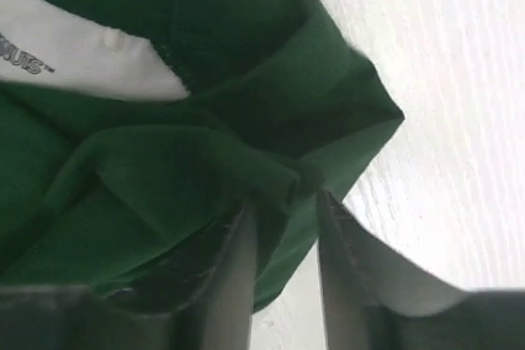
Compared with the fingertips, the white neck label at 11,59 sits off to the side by 8.3 cm left.
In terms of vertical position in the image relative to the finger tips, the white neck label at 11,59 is further up.
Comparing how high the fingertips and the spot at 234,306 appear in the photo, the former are higher.
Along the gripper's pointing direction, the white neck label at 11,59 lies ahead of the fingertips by 3.0 cm.
